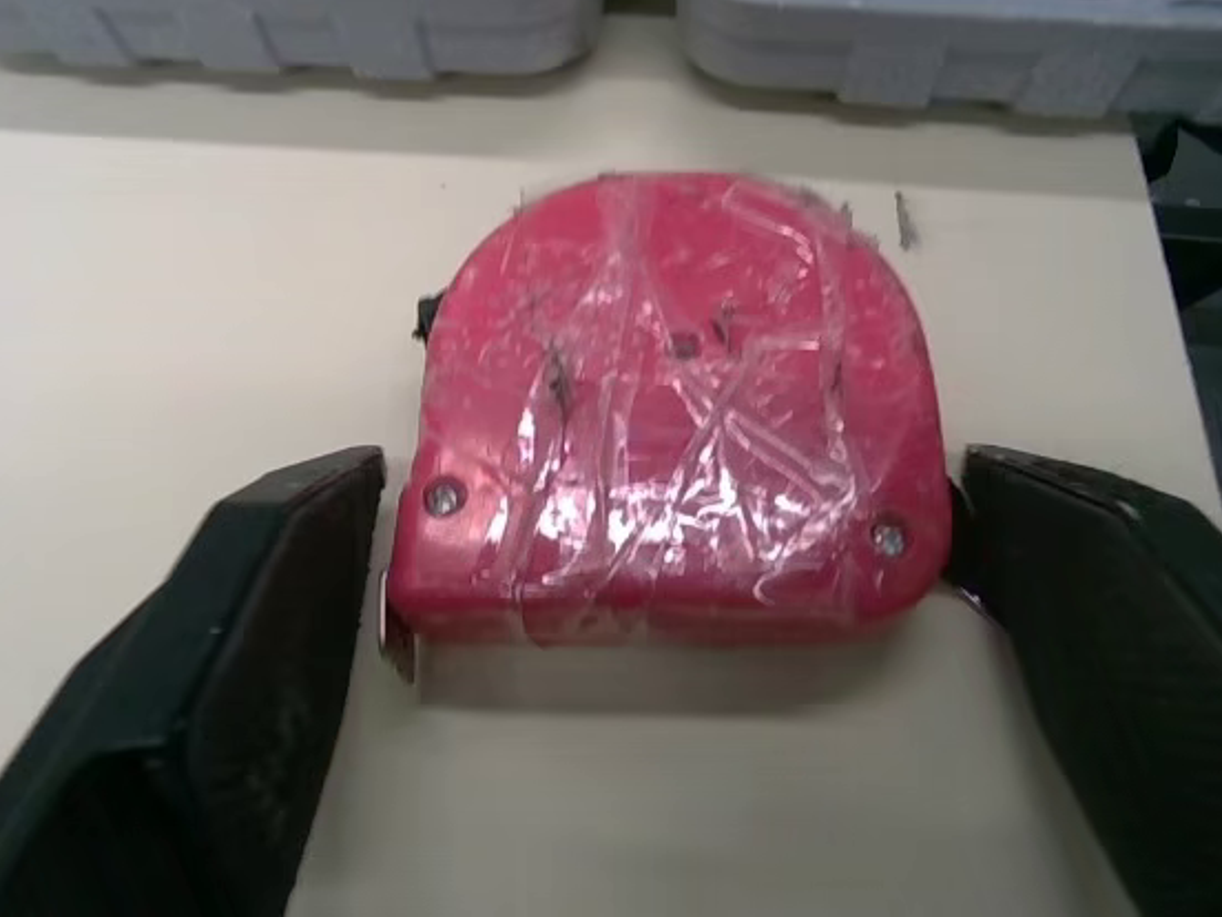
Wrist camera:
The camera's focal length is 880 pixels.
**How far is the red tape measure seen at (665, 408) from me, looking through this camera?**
8.9 centimeters

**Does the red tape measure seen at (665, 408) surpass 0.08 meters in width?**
nope

